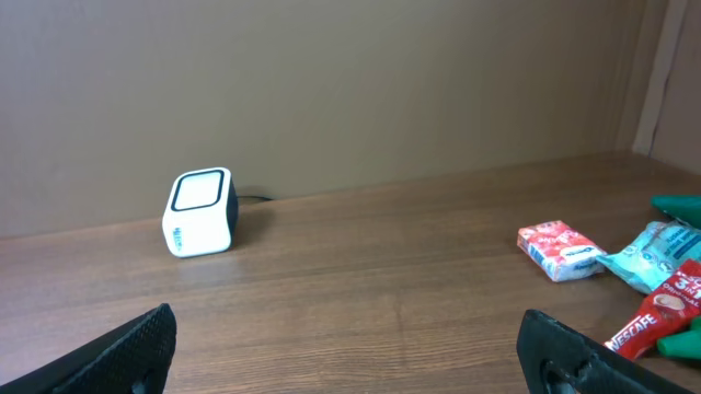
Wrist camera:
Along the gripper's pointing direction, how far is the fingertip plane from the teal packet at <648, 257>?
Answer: 7.7 inches more.
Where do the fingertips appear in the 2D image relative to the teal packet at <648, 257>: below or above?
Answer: In the 2D image, the fingertips are below the teal packet at <648, 257>.
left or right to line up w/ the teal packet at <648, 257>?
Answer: That's right.
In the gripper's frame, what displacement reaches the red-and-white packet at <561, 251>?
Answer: It's 8.6 inches right, 5.2 inches down and 9.4 inches forward.
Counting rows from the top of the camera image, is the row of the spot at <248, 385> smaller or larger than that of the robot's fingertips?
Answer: The row number is larger for the spot at <248, 385>.
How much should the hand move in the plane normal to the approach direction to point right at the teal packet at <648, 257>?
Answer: The alignment correction needed for the teal packet at <648, 257> in the gripper's frame is 10.6 inches right and 4.4 inches down.
